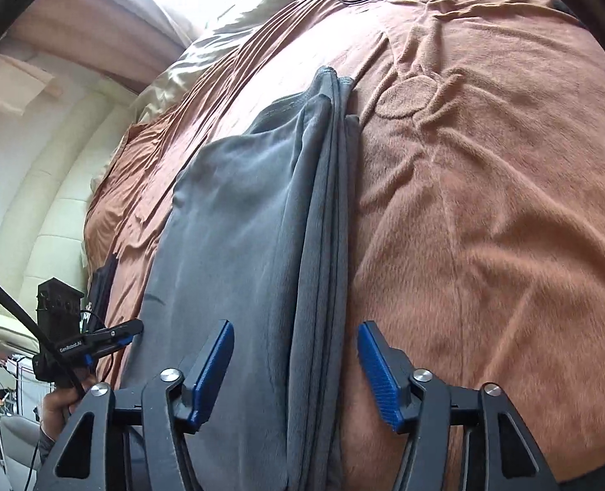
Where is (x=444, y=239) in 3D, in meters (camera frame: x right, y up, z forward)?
(0.065, 0.003, 0.110)

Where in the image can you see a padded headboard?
[48,213]

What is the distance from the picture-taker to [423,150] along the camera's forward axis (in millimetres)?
133

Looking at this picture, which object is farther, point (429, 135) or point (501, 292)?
point (429, 135)

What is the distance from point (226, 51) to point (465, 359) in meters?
1.01

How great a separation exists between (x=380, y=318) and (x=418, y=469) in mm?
79

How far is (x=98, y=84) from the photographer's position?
1.08 meters

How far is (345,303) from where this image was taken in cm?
12.4

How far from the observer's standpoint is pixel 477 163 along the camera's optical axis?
0.11 metres

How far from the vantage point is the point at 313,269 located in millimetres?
126

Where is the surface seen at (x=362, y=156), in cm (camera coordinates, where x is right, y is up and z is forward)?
(3.8, 5.6, 16.0)

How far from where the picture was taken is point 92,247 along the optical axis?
813mm

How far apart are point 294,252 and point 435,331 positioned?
77mm

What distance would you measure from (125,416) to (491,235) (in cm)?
15.8

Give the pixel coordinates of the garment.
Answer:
[240, 237]

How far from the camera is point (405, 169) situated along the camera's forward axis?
0.14 m

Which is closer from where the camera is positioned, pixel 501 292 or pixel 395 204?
pixel 501 292

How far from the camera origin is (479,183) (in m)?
0.11

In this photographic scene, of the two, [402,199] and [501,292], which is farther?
[402,199]
